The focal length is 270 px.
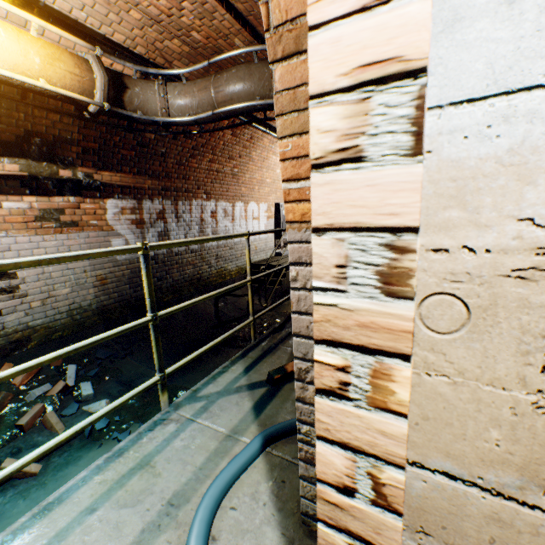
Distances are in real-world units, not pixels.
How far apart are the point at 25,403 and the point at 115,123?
13.4ft

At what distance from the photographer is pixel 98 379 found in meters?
3.91

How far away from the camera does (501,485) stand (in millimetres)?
719

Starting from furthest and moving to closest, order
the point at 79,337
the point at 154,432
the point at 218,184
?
the point at 218,184 → the point at 79,337 → the point at 154,432

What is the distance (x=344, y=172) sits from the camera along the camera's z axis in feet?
1.53

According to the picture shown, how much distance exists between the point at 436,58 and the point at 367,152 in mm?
401

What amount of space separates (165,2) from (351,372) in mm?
4221

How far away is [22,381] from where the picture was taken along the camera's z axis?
11.5 ft

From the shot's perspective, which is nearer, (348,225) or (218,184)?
(348,225)

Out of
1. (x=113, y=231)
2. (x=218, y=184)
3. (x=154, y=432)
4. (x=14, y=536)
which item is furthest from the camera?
(x=218, y=184)

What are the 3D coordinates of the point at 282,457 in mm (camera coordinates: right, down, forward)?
(57, 1081, 1591)

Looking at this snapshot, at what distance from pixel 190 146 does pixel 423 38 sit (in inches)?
242

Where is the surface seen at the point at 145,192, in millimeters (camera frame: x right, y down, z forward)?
(-2462, -1540, 5270)

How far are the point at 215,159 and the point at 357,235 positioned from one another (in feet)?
22.2

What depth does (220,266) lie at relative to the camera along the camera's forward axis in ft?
24.6

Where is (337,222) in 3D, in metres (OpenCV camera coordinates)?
(0.12, -0.09, 0.49)

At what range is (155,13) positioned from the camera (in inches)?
123

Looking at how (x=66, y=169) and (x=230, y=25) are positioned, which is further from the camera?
(x=66, y=169)

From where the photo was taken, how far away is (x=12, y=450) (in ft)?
9.26

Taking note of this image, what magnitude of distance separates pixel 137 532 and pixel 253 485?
552 mm

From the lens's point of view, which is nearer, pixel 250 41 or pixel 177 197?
pixel 250 41

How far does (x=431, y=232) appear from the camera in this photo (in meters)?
0.69

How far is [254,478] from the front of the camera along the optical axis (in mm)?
1474
